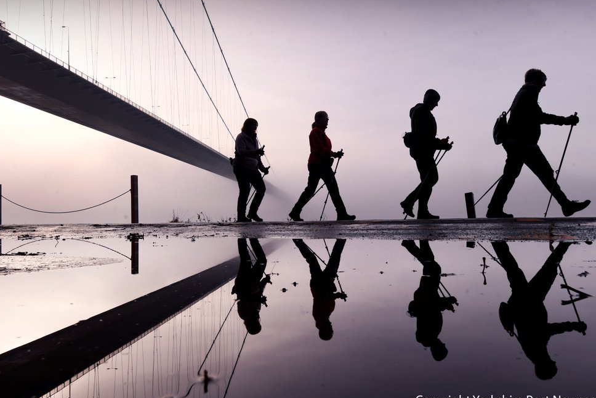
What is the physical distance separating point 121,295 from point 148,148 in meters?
39.7

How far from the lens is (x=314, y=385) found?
1.00 meters

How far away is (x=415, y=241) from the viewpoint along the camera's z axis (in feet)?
15.6

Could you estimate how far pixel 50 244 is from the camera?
5.75 m

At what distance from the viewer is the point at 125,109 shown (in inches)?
1286

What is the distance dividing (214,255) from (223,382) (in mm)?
3006

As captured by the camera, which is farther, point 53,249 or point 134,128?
point 134,128

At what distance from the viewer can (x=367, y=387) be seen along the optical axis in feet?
3.20

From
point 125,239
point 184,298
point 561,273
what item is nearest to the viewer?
point 184,298

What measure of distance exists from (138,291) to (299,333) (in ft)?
4.15

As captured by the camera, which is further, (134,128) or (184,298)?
(134,128)

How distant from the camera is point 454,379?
3.32ft

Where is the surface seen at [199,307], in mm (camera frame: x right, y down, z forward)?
(-389, 424, 1895)

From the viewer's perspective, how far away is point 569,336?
133 centimetres

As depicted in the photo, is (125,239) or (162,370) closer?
(162,370)

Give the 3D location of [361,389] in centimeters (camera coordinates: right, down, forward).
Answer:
(13, 38, 97)

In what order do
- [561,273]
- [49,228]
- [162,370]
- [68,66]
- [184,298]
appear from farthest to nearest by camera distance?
[68,66] > [49,228] > [561,273] > [184,298] > [162,370]

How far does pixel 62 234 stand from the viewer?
7.82 meters

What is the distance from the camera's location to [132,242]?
5.80 metres

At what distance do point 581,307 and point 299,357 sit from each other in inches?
44.6

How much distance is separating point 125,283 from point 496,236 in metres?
3.80

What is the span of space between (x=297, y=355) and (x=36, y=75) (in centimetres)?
3202

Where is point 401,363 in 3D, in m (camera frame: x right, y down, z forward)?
(0.24, 0.38, 1.12)
